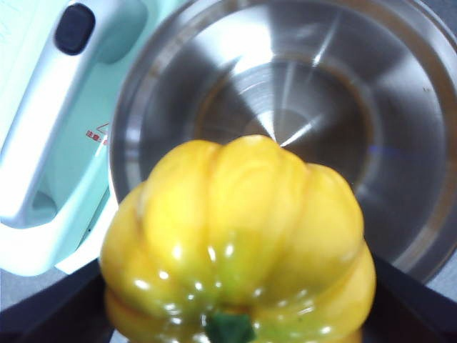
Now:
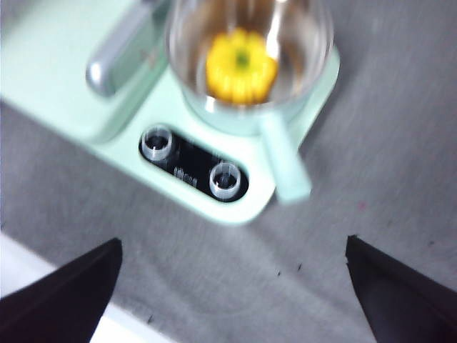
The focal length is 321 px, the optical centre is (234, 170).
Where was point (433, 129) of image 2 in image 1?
out of view
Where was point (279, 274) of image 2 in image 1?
out of view
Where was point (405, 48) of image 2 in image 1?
out of view
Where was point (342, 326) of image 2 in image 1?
out of view
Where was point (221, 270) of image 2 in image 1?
out of view
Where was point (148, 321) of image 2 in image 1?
out of view
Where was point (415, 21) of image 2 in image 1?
out of view
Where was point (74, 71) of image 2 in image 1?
out of view
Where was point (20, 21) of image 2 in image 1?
out of view
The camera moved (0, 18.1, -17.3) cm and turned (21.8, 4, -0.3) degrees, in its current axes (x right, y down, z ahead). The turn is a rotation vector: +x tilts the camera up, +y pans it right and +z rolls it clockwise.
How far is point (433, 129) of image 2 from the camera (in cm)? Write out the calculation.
Match in image 1: out of view, so can't triangulate
Depth ≈ 42.4 cm
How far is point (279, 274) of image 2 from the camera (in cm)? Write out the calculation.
Match in image 1: out of view, so can't triangulate
Depth ≈ 38.5 cm
